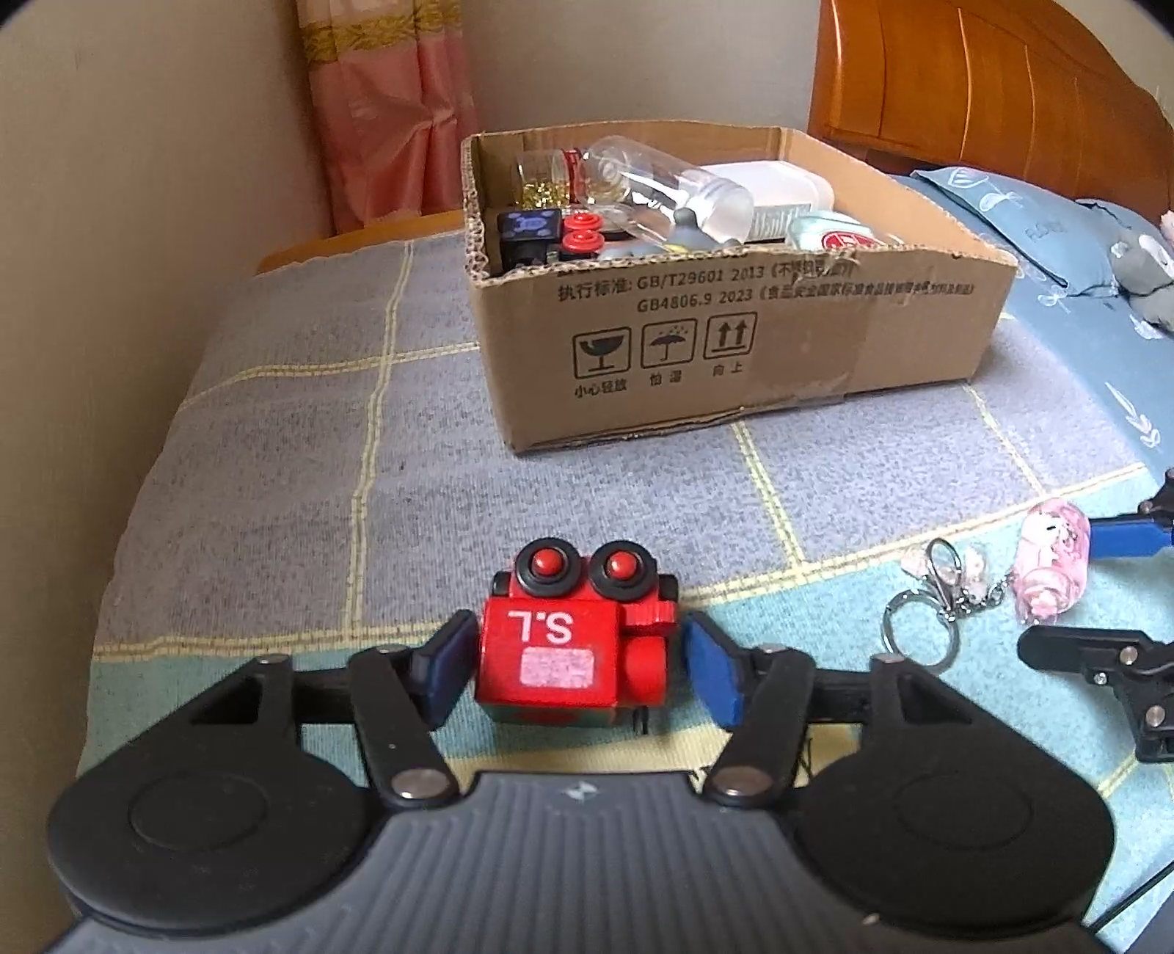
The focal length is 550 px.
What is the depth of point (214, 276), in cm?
38.4
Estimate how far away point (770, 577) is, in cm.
17.4
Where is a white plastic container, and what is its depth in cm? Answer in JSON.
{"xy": [784, 190], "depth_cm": 27.2}
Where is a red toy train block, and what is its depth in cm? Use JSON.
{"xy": [577, 634], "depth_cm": 12.9}
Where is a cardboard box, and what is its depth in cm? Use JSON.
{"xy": [585, 356], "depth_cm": 18.0}
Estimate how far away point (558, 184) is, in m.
0.311
